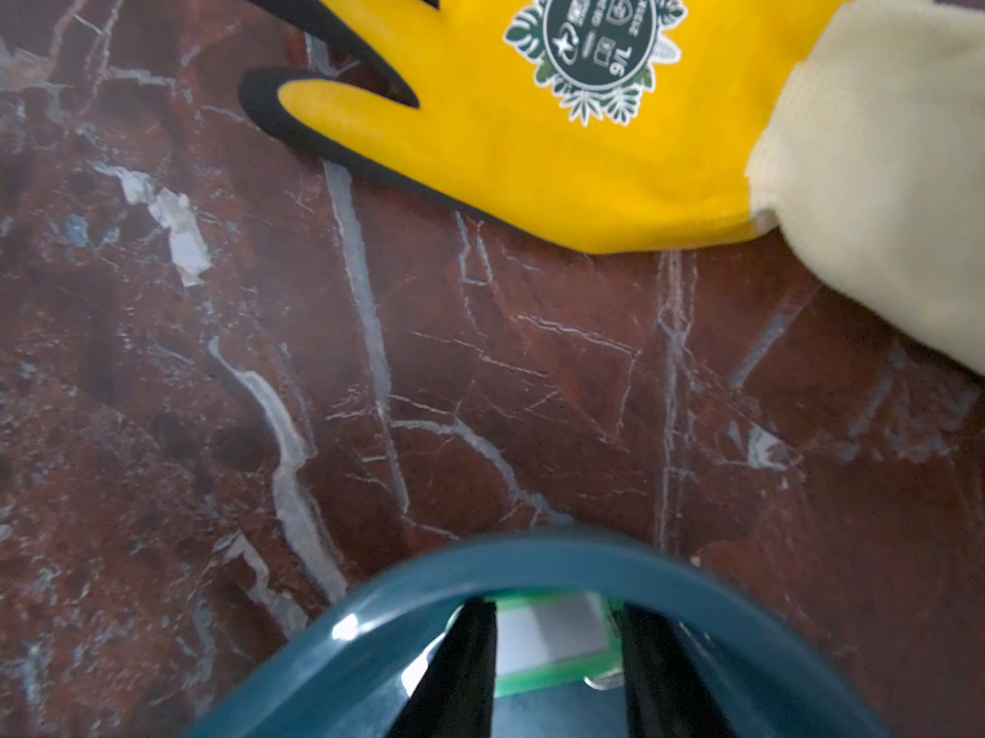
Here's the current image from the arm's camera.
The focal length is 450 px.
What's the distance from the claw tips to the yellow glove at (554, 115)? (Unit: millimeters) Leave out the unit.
109
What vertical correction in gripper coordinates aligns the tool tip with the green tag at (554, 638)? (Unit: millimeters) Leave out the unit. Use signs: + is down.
23
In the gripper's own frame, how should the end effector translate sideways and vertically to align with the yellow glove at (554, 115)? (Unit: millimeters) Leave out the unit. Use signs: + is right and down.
-2, -88
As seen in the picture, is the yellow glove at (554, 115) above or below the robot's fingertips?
above
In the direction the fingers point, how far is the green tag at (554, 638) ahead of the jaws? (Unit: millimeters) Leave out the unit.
11
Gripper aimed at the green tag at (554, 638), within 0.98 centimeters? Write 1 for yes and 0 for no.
0
